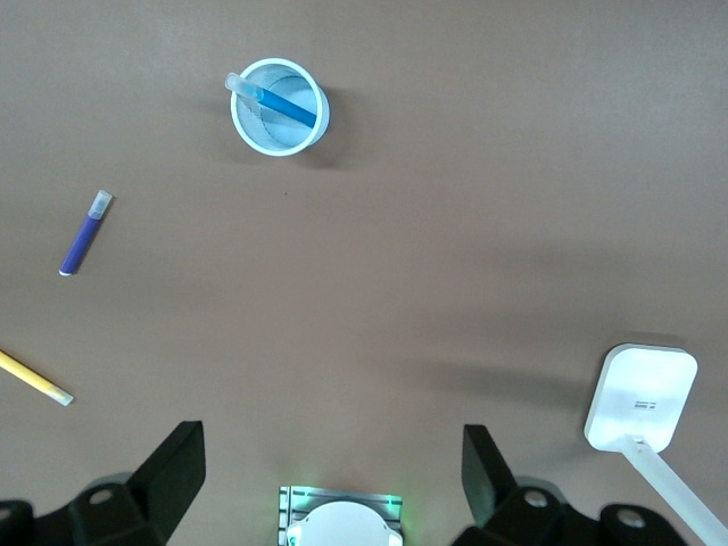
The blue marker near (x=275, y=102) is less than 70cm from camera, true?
yes
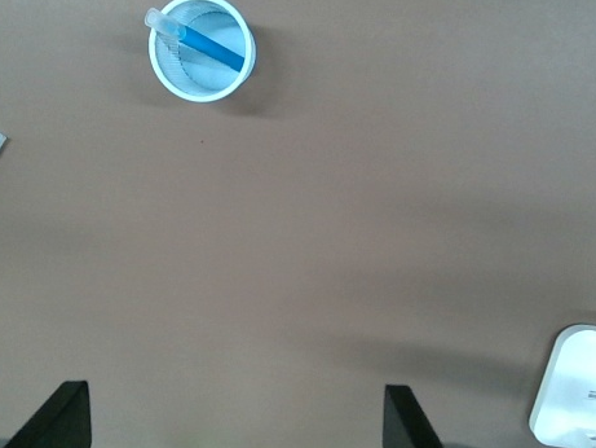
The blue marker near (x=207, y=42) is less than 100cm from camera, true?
yes
